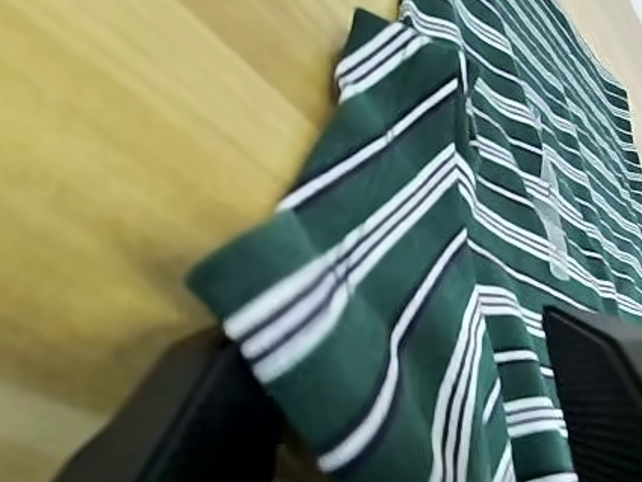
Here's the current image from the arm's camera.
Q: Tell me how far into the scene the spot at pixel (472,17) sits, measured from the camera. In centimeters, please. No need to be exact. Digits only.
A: 21
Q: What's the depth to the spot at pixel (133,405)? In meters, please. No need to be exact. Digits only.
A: 0.06
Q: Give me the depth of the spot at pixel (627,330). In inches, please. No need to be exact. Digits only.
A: 3
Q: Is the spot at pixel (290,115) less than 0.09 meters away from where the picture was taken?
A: No
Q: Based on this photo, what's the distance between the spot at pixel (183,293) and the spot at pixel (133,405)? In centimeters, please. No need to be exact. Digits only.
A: 3
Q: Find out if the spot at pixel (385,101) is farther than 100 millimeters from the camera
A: Yes
